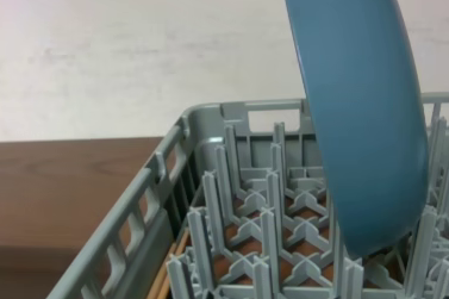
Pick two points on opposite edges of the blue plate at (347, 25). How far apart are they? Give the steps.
Real size ≈ 4.7 cm
Edge pixels: (313, 119), (419, 94)
Size in pixels = √((419 − 313)² + (119 − 94)²) = 109 px
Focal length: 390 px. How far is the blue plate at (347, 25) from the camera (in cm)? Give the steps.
Depth = focal length × real size ÷ size in pixels = 390 × 4.7 ÷ 109 = 16.8 cm
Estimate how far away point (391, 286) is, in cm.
29.6
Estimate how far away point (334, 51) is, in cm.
16.5
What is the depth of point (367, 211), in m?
0.183
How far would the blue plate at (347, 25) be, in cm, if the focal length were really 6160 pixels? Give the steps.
Depth = focal length × real size ÷ size in pixels = 6160 × 4.7 ÷ 109 = 265.6 cm
